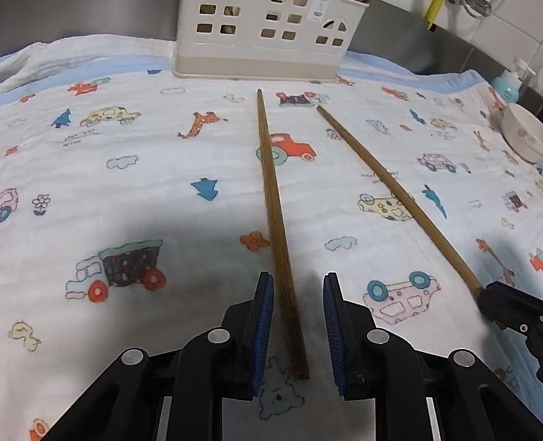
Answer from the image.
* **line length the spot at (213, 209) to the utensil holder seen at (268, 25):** 19.2 cm
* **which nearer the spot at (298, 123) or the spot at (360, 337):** the spot at (360, 337)
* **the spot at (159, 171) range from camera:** 16.6 cm
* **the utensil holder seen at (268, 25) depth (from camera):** 22.6 cm
